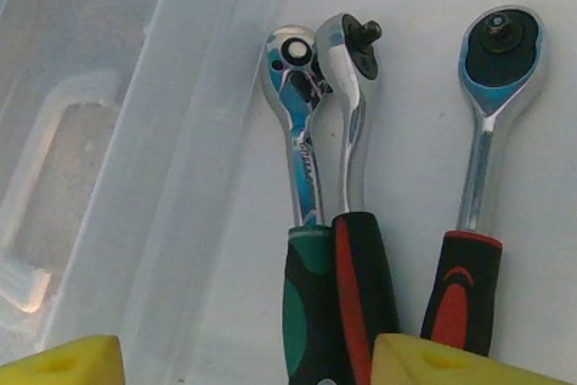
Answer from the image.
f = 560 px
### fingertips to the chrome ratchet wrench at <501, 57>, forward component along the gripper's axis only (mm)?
Around 120 millimetres.

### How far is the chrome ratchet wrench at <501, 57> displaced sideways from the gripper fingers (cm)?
Right: 8.9 centimetres.

